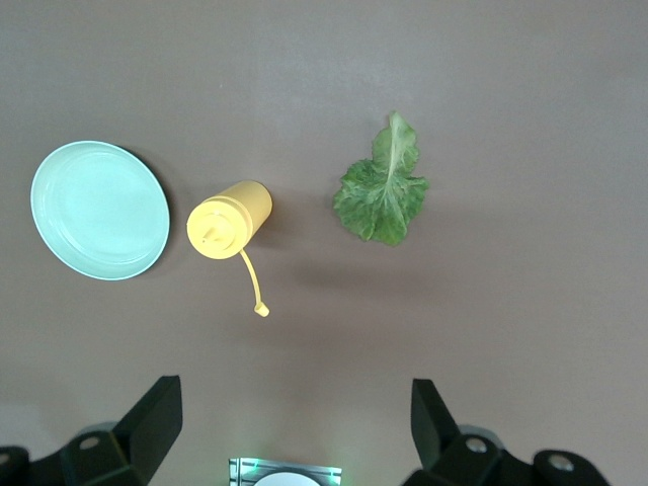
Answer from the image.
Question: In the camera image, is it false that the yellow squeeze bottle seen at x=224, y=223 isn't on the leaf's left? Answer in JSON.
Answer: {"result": "yes"}

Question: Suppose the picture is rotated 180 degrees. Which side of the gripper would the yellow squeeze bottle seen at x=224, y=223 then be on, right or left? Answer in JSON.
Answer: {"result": "right"}

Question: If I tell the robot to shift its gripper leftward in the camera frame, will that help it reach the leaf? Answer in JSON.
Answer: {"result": "no"}

